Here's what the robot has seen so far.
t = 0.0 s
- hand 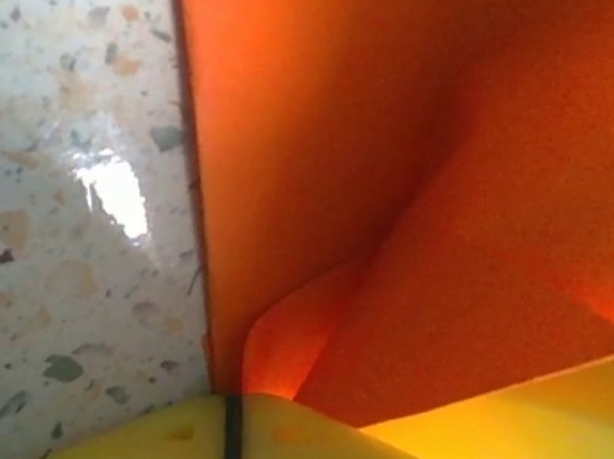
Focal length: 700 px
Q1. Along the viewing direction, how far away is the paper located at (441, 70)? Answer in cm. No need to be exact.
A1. 9

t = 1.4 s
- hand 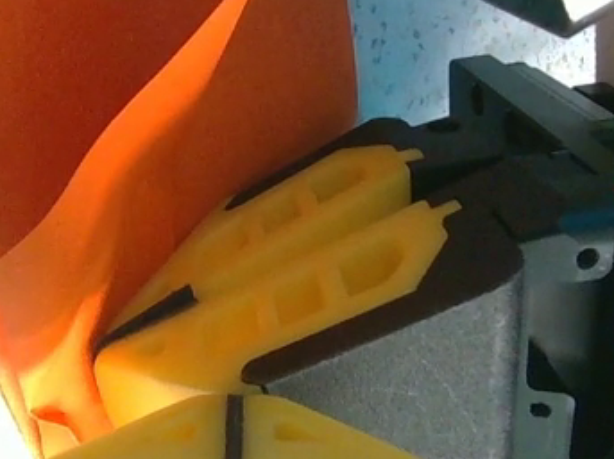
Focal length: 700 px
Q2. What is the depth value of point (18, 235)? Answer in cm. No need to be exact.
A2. 11

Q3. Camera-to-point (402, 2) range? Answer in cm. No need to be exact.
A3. 16

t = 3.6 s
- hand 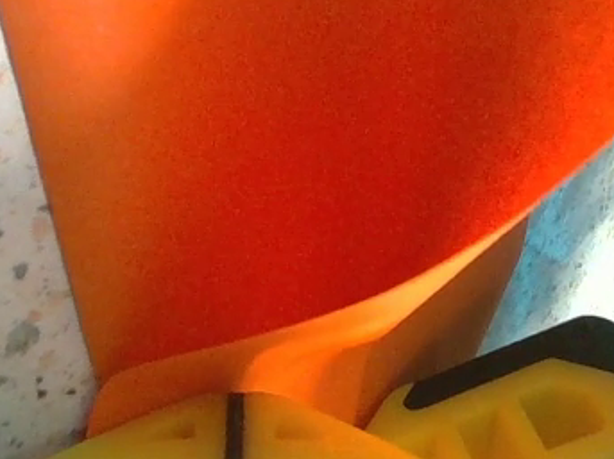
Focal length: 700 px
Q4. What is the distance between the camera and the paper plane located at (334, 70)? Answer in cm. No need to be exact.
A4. 7

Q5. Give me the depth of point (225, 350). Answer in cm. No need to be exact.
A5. 8

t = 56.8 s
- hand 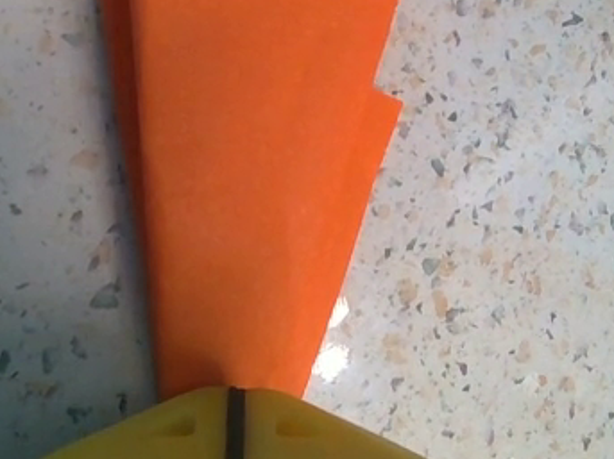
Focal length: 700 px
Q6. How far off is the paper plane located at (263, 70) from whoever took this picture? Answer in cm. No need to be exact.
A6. 9

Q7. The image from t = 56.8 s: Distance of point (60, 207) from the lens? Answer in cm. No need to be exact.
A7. 8

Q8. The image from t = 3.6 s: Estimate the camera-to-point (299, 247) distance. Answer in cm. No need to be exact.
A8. 8

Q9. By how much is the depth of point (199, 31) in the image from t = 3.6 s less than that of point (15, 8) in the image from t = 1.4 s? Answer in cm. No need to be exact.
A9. 3

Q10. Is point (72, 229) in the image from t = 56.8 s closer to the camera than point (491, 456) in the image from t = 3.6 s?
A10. Yes

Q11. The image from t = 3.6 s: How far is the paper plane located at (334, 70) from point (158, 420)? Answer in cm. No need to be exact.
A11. 4

